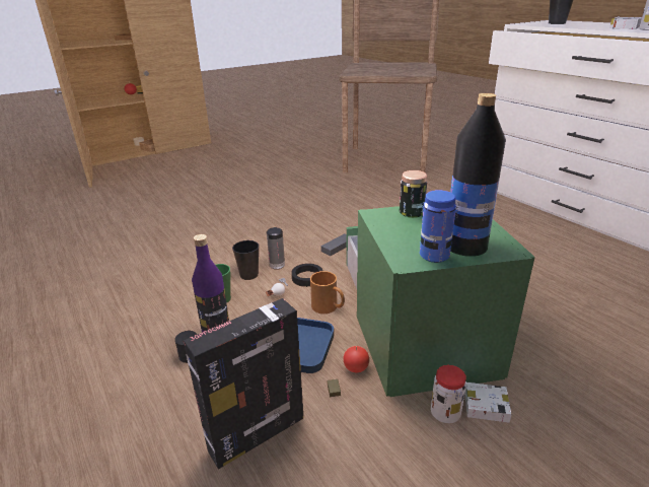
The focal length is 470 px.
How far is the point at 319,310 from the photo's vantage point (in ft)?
4.364

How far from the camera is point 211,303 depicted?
117.0 centimetres

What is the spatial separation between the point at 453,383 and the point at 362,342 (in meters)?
0.326

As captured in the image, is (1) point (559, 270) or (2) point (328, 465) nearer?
(2) point (328, 465)

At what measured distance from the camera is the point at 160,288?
1465mm

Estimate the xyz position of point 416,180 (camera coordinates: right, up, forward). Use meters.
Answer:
(0.209, 0.144, 1.059)

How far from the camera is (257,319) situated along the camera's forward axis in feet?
2.791

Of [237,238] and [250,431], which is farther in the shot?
[237,238]

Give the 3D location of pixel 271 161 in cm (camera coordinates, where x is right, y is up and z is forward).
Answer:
(-28.4, 43.6, 248.7)

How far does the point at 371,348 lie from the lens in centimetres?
116.6

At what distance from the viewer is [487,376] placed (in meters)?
1.085

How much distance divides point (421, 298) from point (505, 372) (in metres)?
0.334

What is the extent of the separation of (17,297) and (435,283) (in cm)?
128.1

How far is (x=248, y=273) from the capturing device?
1.480 meters

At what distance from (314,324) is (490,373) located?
462 millimetres

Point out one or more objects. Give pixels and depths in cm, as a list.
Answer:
- jar (448, 394): 94.7 cm
- block (334, 246): 162.7 cm
- cup (246, 260): 144.9 cm
- box (488, 402): 100.7 cm

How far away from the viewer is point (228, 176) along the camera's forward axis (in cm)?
231.6

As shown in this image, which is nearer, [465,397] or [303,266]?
[465,397]
